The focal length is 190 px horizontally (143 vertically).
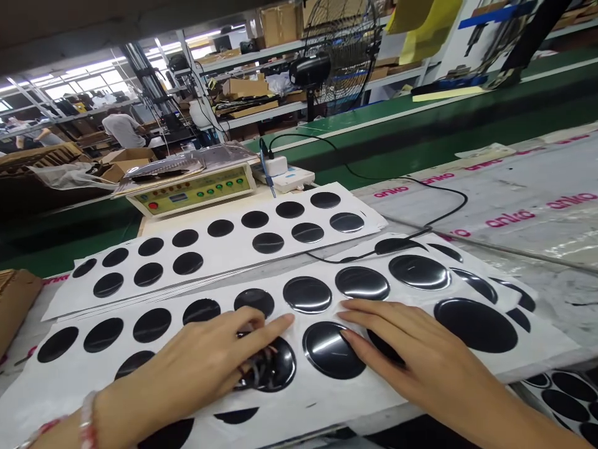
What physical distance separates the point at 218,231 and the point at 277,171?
22.5 cm

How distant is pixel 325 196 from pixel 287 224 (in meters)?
0.104

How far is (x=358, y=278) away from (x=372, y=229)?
4.41 inches

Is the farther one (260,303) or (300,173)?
(300,173)

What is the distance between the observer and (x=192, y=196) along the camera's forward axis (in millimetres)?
370

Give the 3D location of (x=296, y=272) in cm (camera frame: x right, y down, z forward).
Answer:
(-0.5, 8.6, 27.3)

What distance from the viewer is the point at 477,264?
0.301 m

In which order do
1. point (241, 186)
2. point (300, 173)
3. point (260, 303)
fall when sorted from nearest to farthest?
point (260, 303), point (241, 186), point (300, 173)

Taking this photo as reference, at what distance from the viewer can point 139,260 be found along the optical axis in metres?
0.271

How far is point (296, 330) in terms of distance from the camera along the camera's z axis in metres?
0.218

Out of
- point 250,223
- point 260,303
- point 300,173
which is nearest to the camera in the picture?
point 260,303

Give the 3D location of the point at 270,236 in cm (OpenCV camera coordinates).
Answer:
(-4.6, 2.7, 31.7)

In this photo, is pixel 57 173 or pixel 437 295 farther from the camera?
pixel 57 173

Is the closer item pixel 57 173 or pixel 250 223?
pixel 250 223

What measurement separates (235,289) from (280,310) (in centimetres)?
6.6

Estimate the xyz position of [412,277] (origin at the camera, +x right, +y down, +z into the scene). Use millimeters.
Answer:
(126, 81, 274)

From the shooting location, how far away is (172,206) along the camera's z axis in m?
0.362

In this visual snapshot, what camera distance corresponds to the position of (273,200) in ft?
1.264

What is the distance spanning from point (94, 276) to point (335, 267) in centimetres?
38.8

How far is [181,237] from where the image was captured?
307 mm

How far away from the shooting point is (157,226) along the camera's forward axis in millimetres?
353

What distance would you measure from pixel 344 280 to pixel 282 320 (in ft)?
0.357

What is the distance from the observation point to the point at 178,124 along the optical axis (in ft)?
5.237
